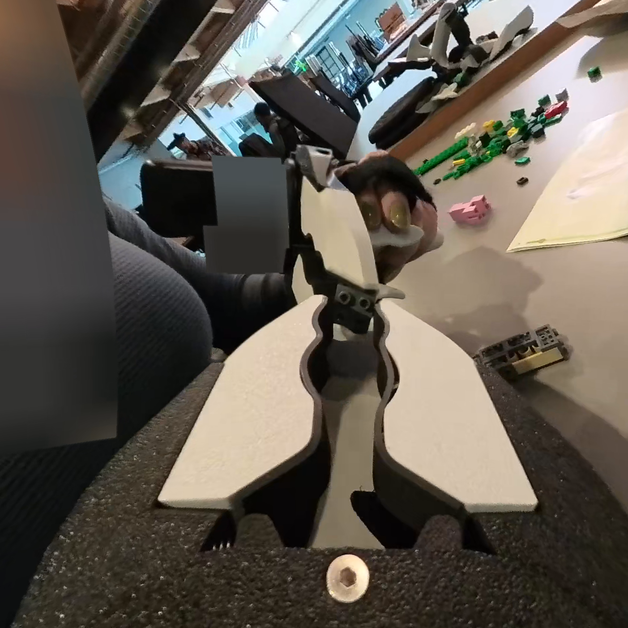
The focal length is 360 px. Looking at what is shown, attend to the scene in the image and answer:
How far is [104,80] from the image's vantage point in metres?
4.686

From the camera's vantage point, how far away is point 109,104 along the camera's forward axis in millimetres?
5062

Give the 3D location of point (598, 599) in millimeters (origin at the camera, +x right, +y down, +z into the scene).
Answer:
(41, 41, 45)

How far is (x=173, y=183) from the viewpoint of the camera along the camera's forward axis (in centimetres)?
22.2

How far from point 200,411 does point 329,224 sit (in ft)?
0.330

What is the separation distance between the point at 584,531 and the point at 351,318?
0.324 feet

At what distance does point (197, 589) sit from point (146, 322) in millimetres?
229

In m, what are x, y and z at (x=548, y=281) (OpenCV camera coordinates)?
(0.162, -0.022, 0.231)

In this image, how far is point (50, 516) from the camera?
0.175 meters

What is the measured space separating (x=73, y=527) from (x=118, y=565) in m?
0.012

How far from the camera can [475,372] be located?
87mm

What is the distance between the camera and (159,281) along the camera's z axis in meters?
0.283

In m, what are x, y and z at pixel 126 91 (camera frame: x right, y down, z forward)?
(-2.325, -2.795, 5.008)

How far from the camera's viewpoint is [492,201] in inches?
14.11

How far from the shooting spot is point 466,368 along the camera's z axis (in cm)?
8.9

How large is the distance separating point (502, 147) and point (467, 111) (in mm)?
269

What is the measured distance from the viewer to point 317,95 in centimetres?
137.5

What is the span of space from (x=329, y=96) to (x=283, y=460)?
3.346 m
